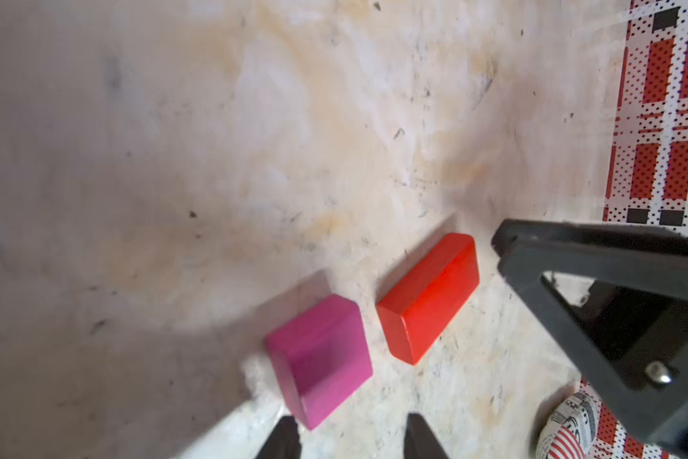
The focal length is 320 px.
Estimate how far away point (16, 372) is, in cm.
6.6
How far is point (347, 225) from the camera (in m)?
0.121
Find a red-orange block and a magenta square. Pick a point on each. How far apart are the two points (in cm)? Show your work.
Red-orange block: at (429, 296), depth ≈ 14.1 cm
Magenta square: at (319, 358), depth ≈ 10.4 cm
Gap across the image ≈ 4.7 cm
Depth gap = 14.1 - 10.4 = 3.7 cm
Distance = √(gap across the image² + depth gap²) = √(4.7² + 3.7²) = 6.0 cm
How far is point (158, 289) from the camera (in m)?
0.082
